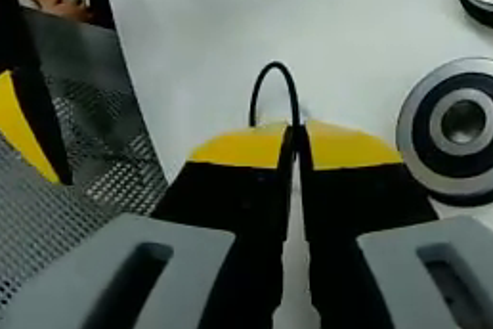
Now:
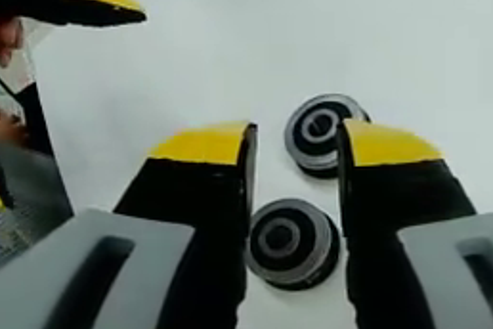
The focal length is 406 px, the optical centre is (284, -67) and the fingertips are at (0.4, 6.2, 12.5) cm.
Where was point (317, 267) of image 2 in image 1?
out of view
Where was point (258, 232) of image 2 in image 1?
[426, 117]
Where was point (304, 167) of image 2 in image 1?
[483, 10]
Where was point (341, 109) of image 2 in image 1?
out of view
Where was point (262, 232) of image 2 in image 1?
[434, 115]
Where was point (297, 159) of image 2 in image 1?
out of view
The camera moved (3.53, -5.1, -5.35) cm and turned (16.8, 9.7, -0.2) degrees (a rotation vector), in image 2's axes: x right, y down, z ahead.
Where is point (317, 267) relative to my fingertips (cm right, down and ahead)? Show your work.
Match in image 1: out of view, so can't triangulate
Estimated depth ≈ 12.1 cm
Right of the camera ≈ 1.3 cm
Down from the camera ≈ 13.3 cm
From the fingertips = (right, down, depth) - fingertips = (1.3, 13.3, 12.1) - (0.4, 6.2, 12.5) = (0.9, 7.1, -0.4) cm
Is that point where the fingertips would close? no
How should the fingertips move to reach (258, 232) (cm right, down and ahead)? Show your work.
Match in image 1: (426, 117)
Lens distortion: too large to triangulate
Estimated depth ≈ 14.2 cm
Right of the camera ≈ -1.1 cm
Down from the camera ≈ 13.1 cm
From the fingertips = (right, down, depth) - fingertips = (-1.1, 13.1, 14.2) - (0.4, 6.2, 12.5) = (-1.5, 6.9, 1.7) cm
Is that point where the fingertips would close? no
